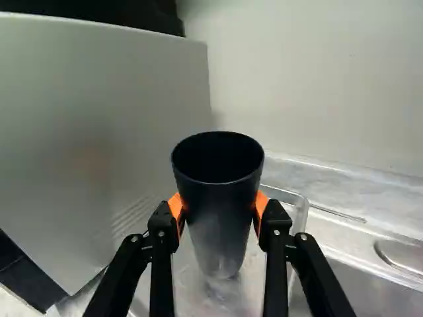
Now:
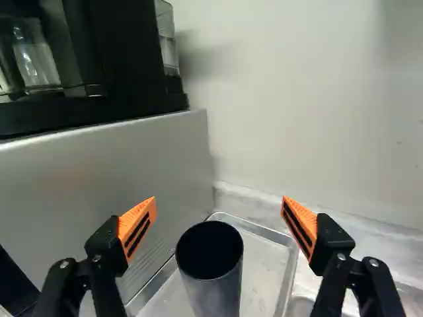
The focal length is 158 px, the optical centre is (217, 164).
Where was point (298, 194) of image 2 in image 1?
[310, 149]
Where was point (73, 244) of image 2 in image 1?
[37, 170]
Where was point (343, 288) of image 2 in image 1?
on the gripper
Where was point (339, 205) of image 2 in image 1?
[356, 159]
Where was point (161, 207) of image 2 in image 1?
[154, 152]
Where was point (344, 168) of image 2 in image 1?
[367, 112]
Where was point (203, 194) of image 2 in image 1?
hidden
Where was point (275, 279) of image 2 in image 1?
hidden
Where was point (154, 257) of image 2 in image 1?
[149, 210]
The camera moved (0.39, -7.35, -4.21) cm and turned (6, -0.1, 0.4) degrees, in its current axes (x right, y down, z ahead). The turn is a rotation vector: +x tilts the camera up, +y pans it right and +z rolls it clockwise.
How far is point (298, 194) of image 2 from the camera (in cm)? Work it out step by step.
Same point in image 1: (310, 149)
Lens distortion: small
Corrected for the turn = (310, 149) rotated by (-6, 0.1, -0.4) degrees = (310, 165)
Shift in y = 165 − 194 = -29 px
Pixels from centre = 165 − 164 = 1 px
Depth = (focal length × move down − pixels from centre × move ahead) / shift = (158 × (-7.35) − 1 × (-4.21)) / (-29) = (-1161.3 − (-4.21)) / (-29) = -1157.09 / (-29) = 39.9 cm
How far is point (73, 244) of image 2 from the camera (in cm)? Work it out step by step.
Same point in image 1: (37, 170)
Lens distortion: too large to triangulate
Depth ≈ 18.5 cm
